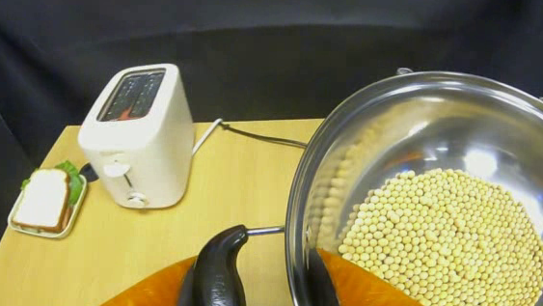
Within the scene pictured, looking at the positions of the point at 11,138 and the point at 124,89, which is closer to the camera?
the point at 124,89

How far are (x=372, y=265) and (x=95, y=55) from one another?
64.3 cm

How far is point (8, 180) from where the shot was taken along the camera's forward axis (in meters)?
0.572

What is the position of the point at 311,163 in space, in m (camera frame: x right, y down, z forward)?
(0.023, 0.007, 0.177)

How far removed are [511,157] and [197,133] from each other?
50.3 cm

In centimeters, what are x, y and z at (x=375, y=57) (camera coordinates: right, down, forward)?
(22.8, -23.2, 61.4)

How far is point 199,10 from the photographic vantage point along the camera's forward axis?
0.517 m

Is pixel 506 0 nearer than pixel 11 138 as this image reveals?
Yes

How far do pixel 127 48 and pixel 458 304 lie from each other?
2.221 feet

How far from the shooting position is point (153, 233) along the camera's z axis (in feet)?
1.326

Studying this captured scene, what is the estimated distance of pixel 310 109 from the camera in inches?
27.31

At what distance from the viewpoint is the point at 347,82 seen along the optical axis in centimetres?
65.1

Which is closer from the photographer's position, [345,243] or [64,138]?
[345,243]

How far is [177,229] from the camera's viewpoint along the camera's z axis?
1.354 ft

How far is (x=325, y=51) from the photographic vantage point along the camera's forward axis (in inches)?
23.47

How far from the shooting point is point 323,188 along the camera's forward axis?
0.192 meters

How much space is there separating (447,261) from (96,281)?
1.323ft

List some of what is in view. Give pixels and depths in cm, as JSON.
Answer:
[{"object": "wooden counter", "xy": [106, 256], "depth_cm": 36.6}, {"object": "round stainless-steel pot", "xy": [456, 212], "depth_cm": 21.6}, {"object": "sandwich", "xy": [46, 201], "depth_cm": 38.2}, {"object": "white toaster", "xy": [139, 134], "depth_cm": 34.1}]
